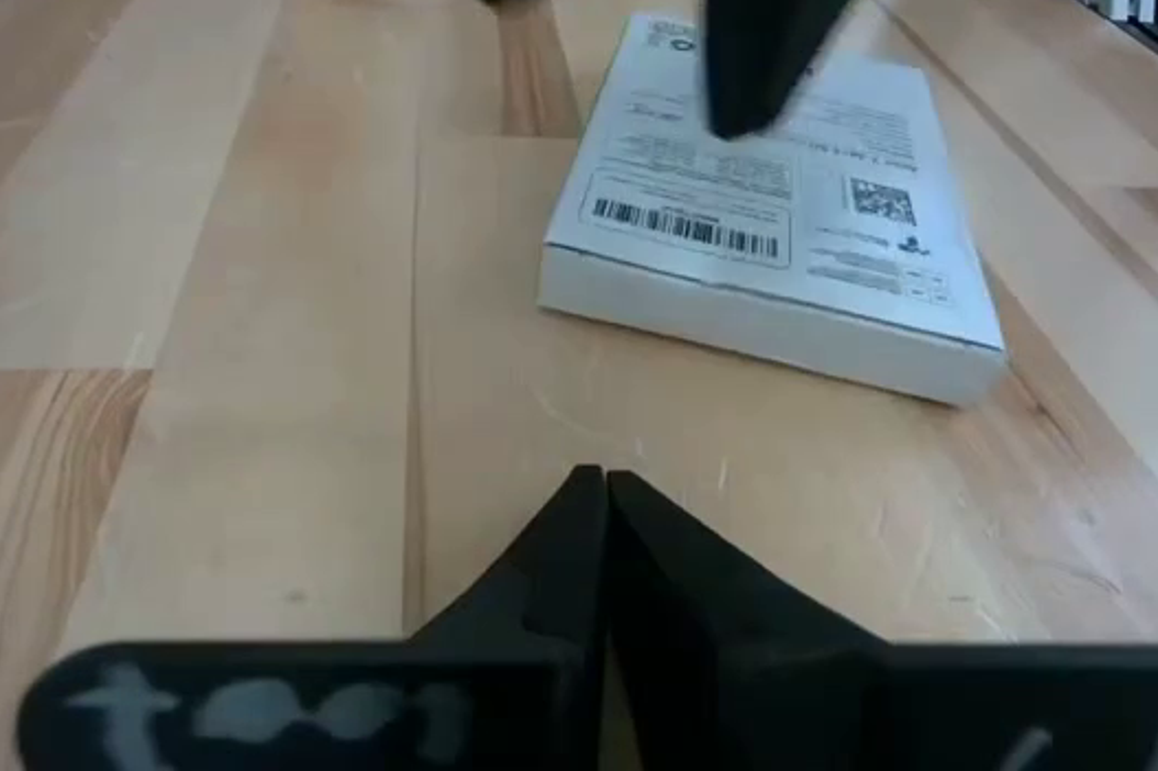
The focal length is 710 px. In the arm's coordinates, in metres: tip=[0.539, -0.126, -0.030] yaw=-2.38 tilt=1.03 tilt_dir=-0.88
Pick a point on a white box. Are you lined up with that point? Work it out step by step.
White box: pixel (774, 200)
Spot straight below the gripper: (610, 517)
Gap right in the picture ≈ 0.033 m
Gap up in the picture ≈ 0.064 m
Picture right, in the arm's axes = (cos(yaw), sin(yaw)) = (cos(-2.38), sin(-2.38)) = (-0.724, -0.690)
Picture up, in the arm's axes = (-sin(yaw), cos(yaw)) = (0.690, -0.724)
Move = gap right · picture right + gap up · picture up = 0.033 · (-0.724, -0.690) + 0.064 · (0.690, -0.724) = (0.020, -0.069) m
Target = tip + move = (0.539, -0.126) + (0.020, -0.069) = (0.559, -0.195) m
Length of the move = √(0.020² + (-0.069)²) = 0.072 m
Lined up (within 0.02 m)? 0.072 ≥ 0.02, so no
